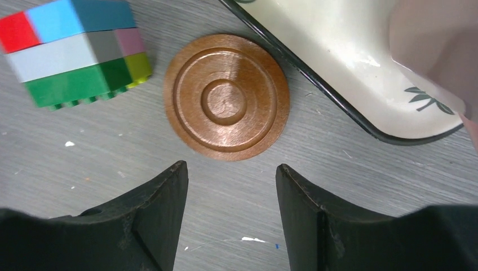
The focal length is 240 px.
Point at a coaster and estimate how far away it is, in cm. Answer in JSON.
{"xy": [226, 90], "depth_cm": 20.6}
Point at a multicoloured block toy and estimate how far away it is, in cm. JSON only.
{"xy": [72, 42], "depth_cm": 15.0}
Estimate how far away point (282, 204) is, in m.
0.13
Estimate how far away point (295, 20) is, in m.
0.18
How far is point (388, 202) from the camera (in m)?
0.23
